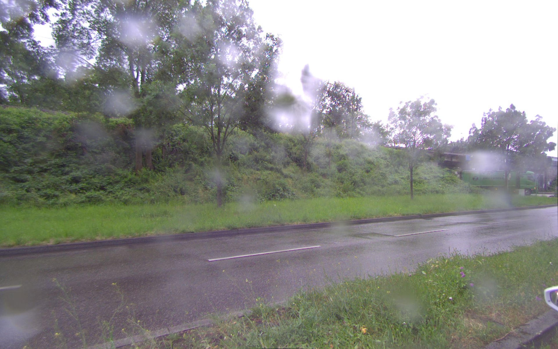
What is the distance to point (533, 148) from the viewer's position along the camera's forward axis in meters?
26.2

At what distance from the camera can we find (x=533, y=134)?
2609 centimetres

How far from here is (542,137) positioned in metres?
26.5

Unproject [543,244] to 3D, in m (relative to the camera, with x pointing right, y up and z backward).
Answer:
(5.47, -1.35, -5.95)

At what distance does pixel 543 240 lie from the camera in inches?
252

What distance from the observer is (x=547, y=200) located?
24224 millimetres

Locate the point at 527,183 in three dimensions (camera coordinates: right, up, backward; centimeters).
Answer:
(3783, -95, -4397)

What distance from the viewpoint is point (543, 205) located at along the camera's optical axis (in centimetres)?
2339

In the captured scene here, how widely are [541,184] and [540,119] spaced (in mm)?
56631

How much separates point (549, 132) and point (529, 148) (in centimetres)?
329

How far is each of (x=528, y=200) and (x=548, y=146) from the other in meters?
6.58

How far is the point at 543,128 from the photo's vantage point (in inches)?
1035

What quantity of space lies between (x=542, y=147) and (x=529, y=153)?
1147mm

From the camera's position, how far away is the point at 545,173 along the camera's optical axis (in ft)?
223

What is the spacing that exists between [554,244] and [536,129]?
29.0 meters

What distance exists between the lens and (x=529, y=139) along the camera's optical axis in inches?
1170

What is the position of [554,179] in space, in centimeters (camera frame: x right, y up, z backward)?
(6506, -66, -6796)

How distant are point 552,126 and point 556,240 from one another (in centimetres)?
2841
